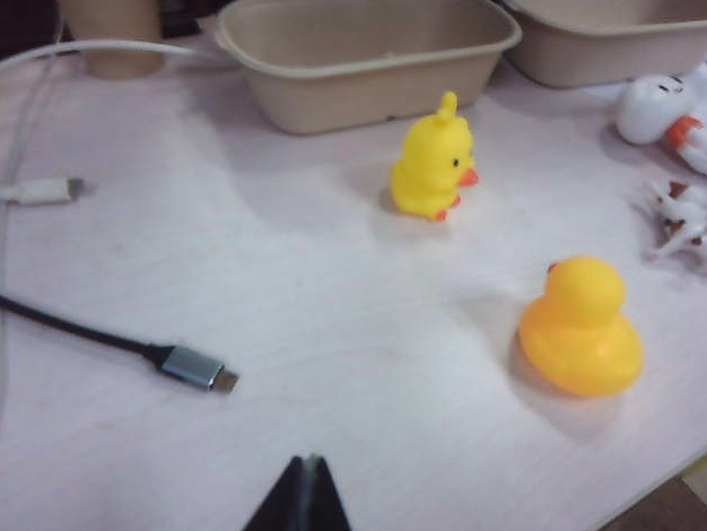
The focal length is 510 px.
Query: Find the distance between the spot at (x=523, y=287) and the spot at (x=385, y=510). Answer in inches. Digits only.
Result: 4.8
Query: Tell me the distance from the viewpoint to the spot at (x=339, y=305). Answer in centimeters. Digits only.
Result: 22.7
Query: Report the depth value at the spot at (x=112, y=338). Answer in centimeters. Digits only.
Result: 20.3
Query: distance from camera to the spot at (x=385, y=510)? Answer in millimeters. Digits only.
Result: 170
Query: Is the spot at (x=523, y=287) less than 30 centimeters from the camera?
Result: Yes
